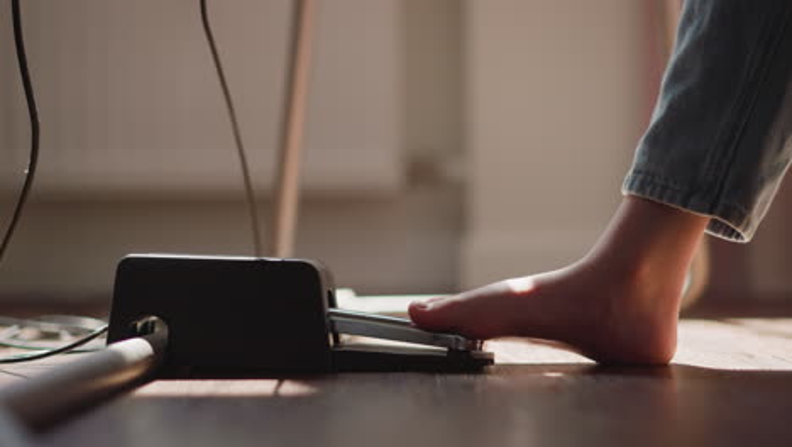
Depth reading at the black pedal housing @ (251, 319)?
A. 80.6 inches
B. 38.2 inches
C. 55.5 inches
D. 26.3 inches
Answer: B
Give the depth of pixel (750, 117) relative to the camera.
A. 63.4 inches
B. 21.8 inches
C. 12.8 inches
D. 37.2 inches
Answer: D
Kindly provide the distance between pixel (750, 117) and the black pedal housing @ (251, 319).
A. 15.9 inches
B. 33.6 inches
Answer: A
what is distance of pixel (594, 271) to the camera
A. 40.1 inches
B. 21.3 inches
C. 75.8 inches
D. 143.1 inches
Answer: A
